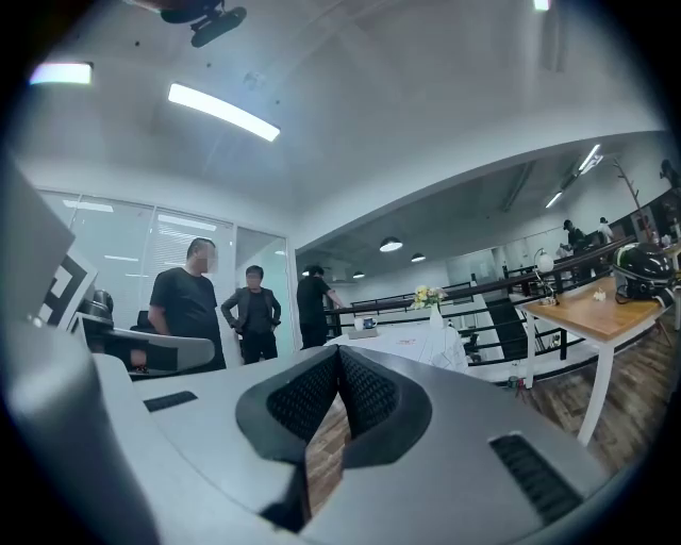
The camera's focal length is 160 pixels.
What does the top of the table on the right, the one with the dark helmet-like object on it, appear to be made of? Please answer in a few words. Light brown wood
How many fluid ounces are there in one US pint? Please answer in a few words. 16 US fluid ounces
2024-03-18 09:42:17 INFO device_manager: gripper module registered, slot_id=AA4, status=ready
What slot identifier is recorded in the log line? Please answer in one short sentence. The recorded slot identifier is AA4.
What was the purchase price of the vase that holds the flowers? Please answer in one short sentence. The price of the vase cannot be determined from the photo.
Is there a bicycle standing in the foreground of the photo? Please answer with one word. No
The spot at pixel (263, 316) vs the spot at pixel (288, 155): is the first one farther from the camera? nope
